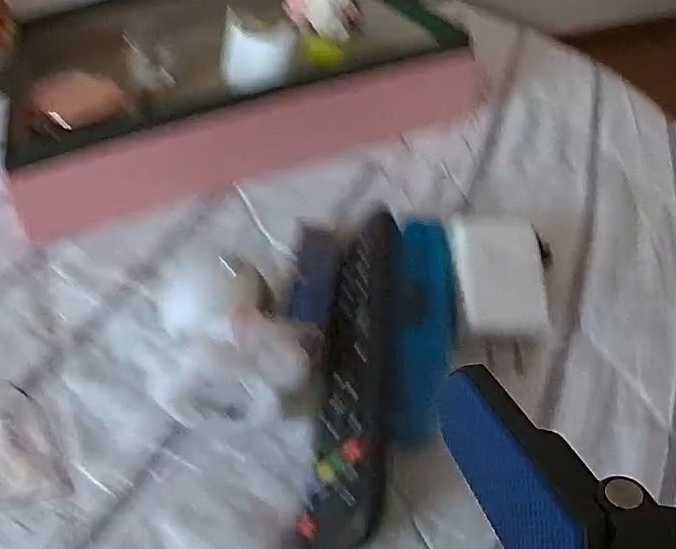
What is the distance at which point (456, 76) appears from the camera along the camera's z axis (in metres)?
0.334

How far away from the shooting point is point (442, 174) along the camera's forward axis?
1.051 feet

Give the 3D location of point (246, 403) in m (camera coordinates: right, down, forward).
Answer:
(-0.031, 0.045, 0.200)

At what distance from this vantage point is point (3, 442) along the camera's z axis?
19.9 centimetres

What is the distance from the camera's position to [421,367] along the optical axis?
0.217 m

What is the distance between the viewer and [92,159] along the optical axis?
0.268m

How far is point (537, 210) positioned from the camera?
0.297 m

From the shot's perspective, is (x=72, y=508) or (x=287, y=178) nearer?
(x=72, y=508)

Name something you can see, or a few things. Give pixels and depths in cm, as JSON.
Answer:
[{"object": "flat turquoise case", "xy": [421, 328], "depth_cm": 22.6}, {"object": "white square box", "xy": [501, 276], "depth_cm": 23.7}, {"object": "white striped cloth", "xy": [633, 243], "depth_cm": 27.5}, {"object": "long black remote control", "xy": [350, 394], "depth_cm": 18.9}, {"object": "white cup", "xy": [255, 49], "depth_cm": 33.6}]

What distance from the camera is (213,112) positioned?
0.923 ft

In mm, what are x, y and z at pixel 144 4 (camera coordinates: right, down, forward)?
(-156, -227, 431)

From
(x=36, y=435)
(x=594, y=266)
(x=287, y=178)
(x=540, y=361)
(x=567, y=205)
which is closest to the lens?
(x=36, y=435)

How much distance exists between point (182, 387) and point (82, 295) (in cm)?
10.2

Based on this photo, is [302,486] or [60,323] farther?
[60,323]

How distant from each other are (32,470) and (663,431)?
0.806 ft

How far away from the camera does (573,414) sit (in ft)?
0.697

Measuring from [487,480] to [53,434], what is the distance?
17.6 cm

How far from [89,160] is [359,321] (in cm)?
16.1
